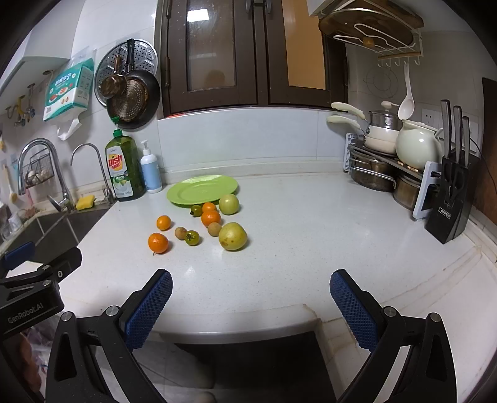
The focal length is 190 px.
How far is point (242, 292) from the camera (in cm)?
26.2
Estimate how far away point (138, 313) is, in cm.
6.5
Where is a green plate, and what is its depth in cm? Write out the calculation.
Position in the image: (207, 188)
Opposite edges: (166, 196), (237, 182)
Apparent size = √((237 − 166)² + (196 − 182)²) = 72 px
Physical size ≈ 22.1 cm
Distance from the camera = focal length × physical size / apparent size = 190 × 22.1 / 72 = 58.3 cm
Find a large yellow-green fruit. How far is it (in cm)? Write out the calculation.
Position in the image: (232, 234)
Opposite edges: (223, 226), (241, 247)
Apparent size = √((241 − 223)² + (247 − 226)²) = 28 px
Physical size ≈ 4.9 cm
Distance from the camera = focal length × physical size / apparent size = 190 × 4.9 / 28 = 33.3 cm
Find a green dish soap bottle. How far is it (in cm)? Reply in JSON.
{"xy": [121, 153], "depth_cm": 49.0}
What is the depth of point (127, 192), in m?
0.556
